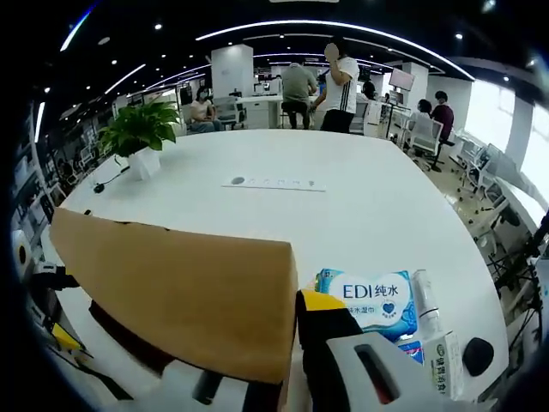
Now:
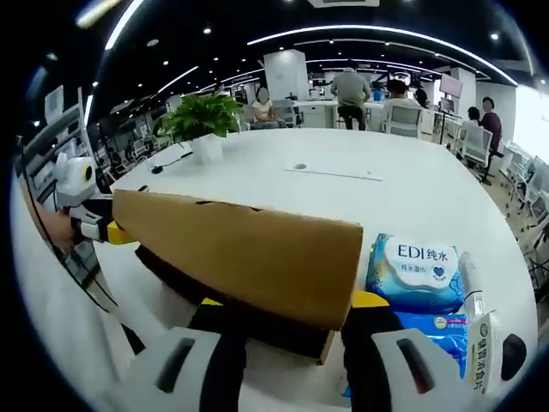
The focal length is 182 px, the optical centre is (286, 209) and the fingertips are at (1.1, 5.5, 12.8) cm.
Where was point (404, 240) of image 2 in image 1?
[349, 277]
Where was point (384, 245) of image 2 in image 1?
[328, 285]
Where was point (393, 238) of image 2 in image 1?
[339, 276]
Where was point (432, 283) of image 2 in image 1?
[382, 321]
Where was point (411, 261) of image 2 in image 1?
[358, 302]
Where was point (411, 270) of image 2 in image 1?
[358, 312]
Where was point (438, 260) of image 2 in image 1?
[388, 295]
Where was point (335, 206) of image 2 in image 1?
[273, 224]
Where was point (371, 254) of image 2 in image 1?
[315, 288]
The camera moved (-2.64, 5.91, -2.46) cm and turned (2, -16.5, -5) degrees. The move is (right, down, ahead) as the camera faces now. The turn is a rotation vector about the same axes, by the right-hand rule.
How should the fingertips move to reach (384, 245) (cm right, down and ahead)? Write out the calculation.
Same point in image 1: (328, 285)
Lens distortion: noticeable, but triangulation still works here
Without the rotation = (328, 285) rotated by (-2, 16.5, 5) degrees = (382, 308)
Parallax in y = 308 - 245 = 63 px
Pixels from centre = 308 - 209 = 99 px
Depth = (focal length × move down - pixels from centre × move ahead) / parallax = (182 × 5.91 - 99 × (-2.46)) / 63 = (1075.62 - (-243.54)) / 63 = 1319.16 / 63 = 20.9 cm
Right of the camera ≈ 12.7 cm
Down from the camera ≈ 4.7 cm
From the fingertips = (right, down, depth) - fingertips = (12.7, 4.7, 20.9) - (1.1, 5.5, 12.8) = (11.6, -0.8, 8.1) cm
Between the fingers? no
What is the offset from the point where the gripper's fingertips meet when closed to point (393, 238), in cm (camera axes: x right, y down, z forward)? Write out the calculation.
Same point in image 1: (339, 276)
Lens distortion: noticeable, but triangulation still works here
Without the rotation = (339, 276) rotated by (-2, 16.5, 5) degrees = (397, 301)
Parallax in y = 301 - 238 = 63 px
Pixels from centre = 301 - 209 = 92 px
Depth = (focal length × move down - pixels from centre × move ahead) / parallax = (182 × 5.91 - 92 × (-2.46)) / 63 = (1075.62 - (-226.32)) / 63 = 1301.94 / 63 = 20.7 cm
Right of the camera ≈ 14.0 cm
Down from the camera ≈ 3.9 cm
From the fingertips = (right, down, depth) - fingertips = (14.0, 3.9, 20.7) - (1.1, 5.5, 12.8) = (12.9, -1.6, 7.9) cm
Between the fingers? no
